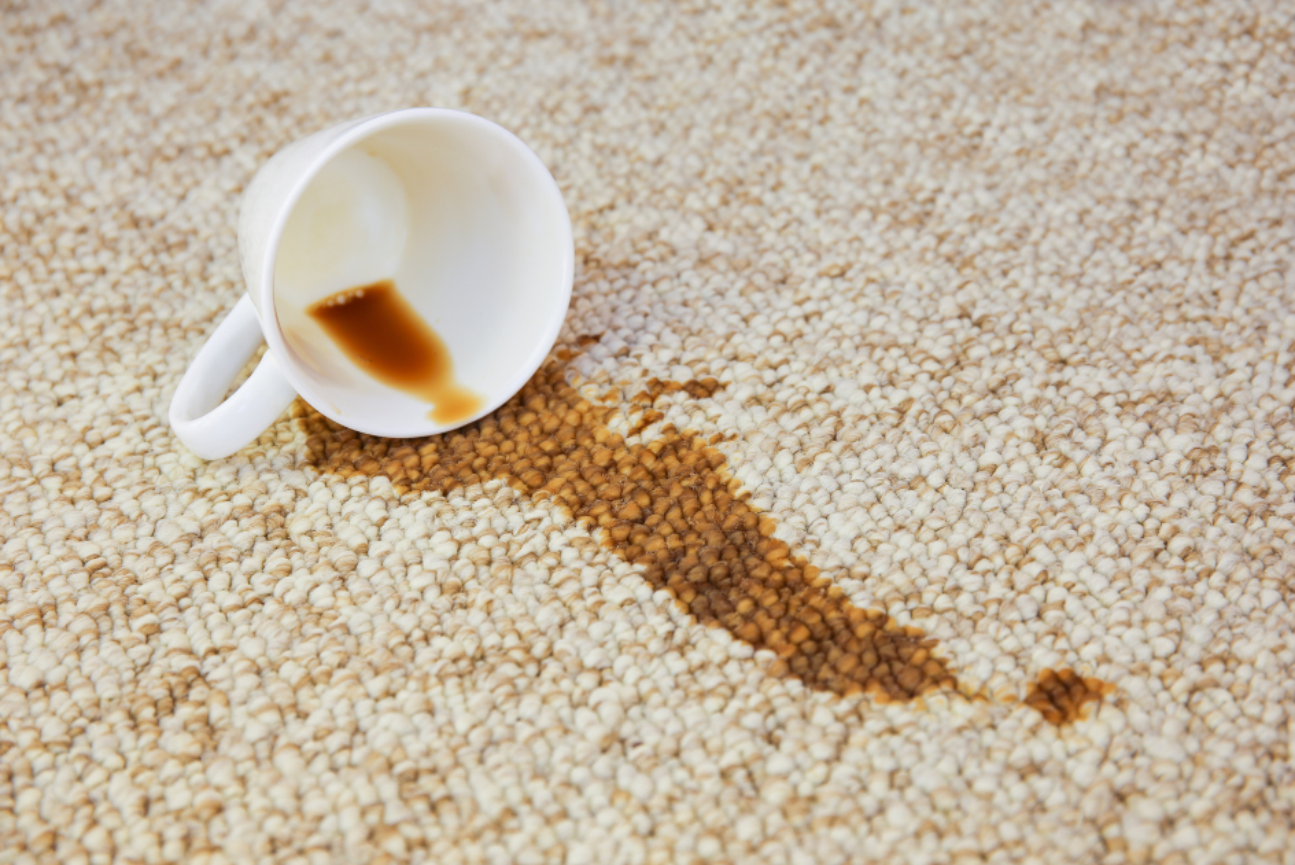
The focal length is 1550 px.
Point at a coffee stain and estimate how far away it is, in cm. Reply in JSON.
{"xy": [656, 523], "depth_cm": 39.1}
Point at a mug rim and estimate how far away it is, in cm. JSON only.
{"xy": [294, 198], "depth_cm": 35.9}
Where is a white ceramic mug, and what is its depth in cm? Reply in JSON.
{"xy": [401, 235], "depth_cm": 41.8}
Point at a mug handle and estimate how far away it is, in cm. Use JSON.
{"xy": [217, 378], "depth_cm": 39.8}
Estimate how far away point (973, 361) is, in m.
0.426
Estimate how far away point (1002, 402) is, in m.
0.415
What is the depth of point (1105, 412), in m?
0.411
